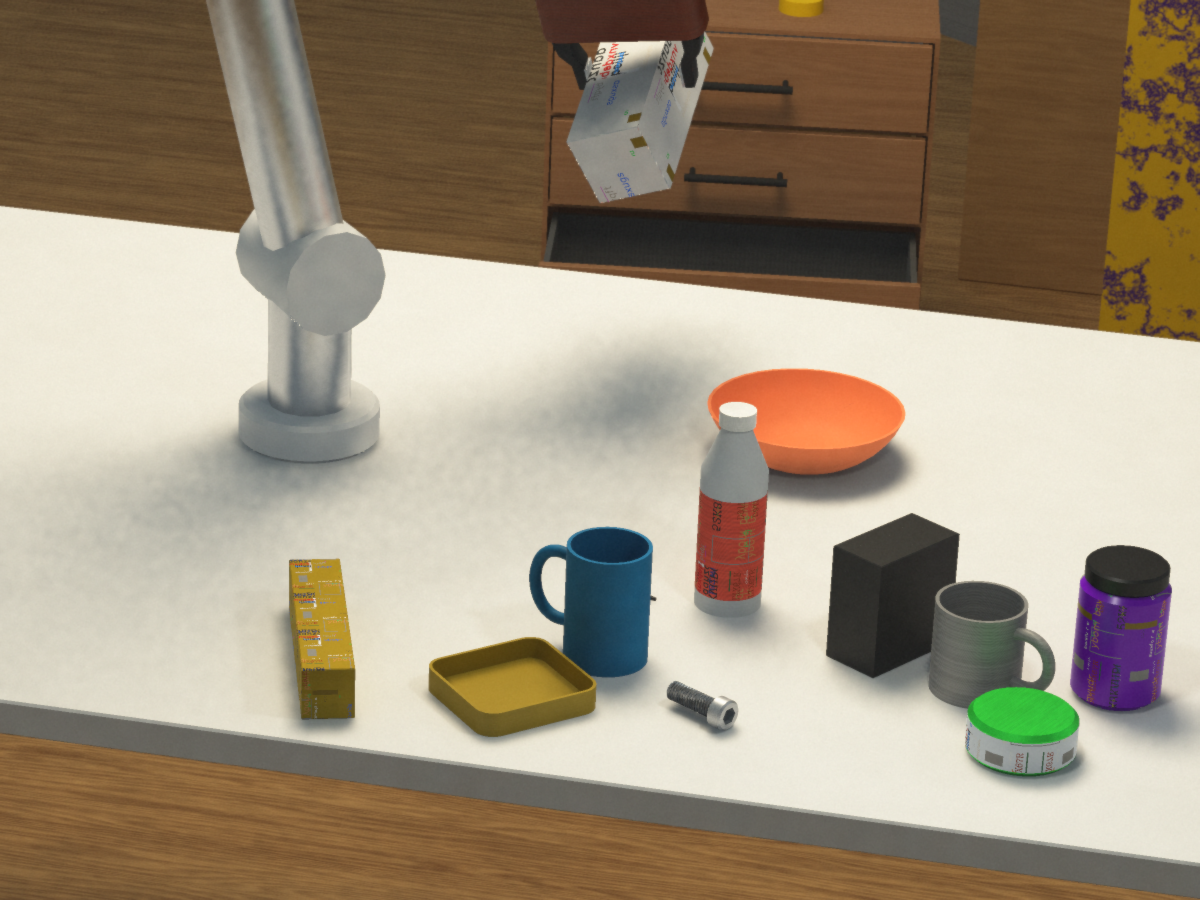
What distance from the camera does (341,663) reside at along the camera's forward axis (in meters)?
2.962

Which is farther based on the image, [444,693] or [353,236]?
[353,236]

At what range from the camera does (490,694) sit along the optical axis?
9.876 feet

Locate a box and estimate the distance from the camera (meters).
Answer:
(634, 117), 3.388 meters

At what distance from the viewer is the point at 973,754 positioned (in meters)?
2.944

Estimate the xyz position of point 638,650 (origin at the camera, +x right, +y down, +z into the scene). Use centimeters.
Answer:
(3.0, 15.7, 305.2)

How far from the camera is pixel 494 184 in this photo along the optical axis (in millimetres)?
6335

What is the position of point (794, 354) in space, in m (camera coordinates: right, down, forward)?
(0.183, -0.090, 3.650)

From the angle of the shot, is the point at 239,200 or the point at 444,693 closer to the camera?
the point at 444,693

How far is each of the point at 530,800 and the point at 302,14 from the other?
14.220 feet

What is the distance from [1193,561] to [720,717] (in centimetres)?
52.6

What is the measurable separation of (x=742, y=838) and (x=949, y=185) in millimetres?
2187

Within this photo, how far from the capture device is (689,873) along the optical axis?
14.354 feet

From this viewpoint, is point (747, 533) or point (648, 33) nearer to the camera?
point (747, 533)

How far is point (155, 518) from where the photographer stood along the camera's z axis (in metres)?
3.279

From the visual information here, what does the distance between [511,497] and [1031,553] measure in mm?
447

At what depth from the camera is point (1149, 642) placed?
9.854ft

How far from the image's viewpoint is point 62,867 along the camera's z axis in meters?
4.337
